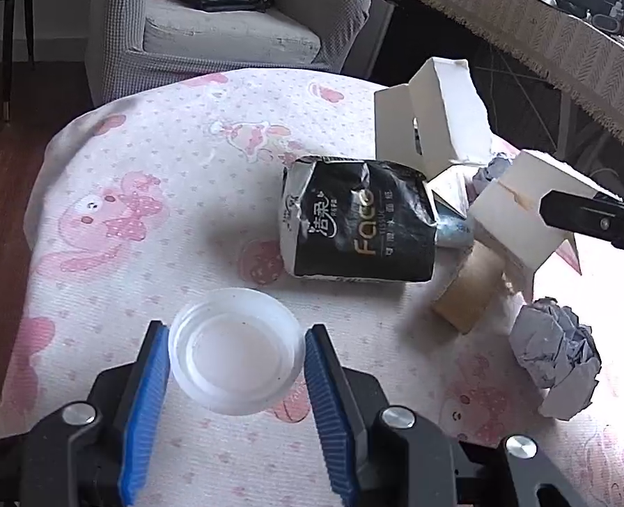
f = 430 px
I need to know which of pixel <510, 366> and pixel <321, 66> is farther from the camera.
pixel <321, 66>
what depth is pixel <362, 55> at
Report lengths in centimetres. Digits only.
153.8
If I'm looking through this camera, how far away is pixel <291, 290>? Report lengths in centimetres. Digits only.
19.2
